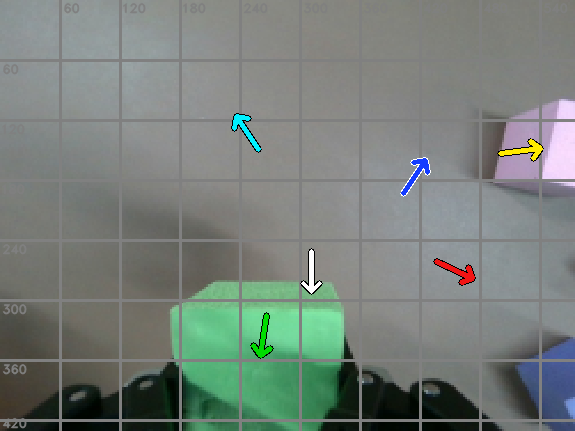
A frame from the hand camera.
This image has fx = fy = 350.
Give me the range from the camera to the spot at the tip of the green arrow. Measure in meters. 0.111 metres.
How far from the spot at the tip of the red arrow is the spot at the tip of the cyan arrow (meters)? 0.262 metres.
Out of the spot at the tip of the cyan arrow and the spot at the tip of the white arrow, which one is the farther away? The spot at the tip of the cyan arrow.
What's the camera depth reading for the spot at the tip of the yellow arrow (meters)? 0.260 metres.
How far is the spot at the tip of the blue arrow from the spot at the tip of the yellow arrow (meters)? 0.086 metres.
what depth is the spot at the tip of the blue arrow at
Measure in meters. 0.314 metres.
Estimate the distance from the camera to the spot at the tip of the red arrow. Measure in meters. 0.315 metres.
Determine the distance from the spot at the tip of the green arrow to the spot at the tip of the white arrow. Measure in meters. 0.034 metres.
